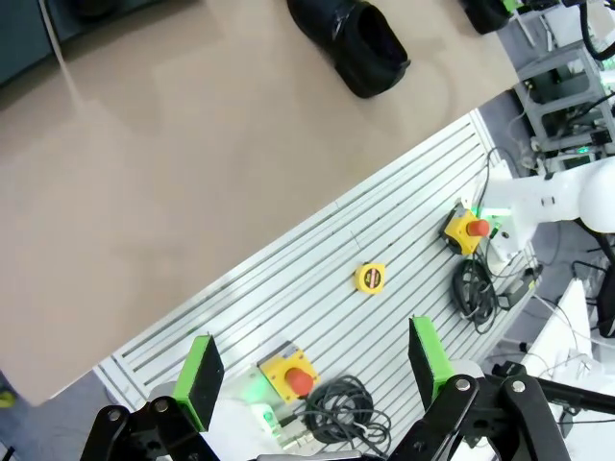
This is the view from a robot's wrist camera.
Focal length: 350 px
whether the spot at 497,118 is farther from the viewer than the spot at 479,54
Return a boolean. true
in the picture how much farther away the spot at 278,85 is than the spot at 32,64 Looks like 7.6 inches.
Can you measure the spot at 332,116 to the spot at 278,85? About 3.7 inches apart.
